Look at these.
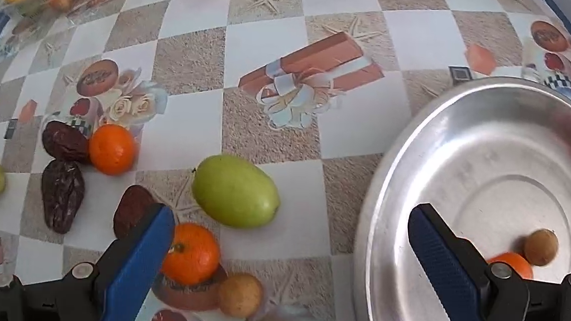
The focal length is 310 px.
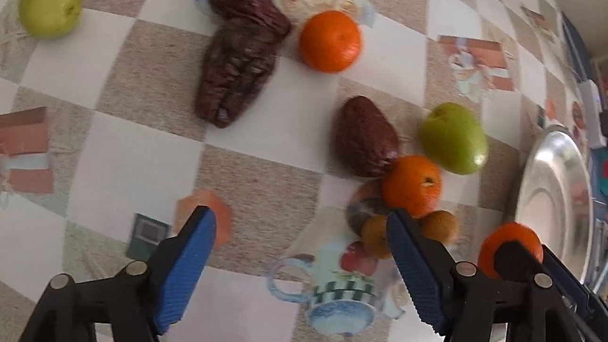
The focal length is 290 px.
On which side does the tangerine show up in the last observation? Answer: right
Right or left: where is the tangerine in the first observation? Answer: left
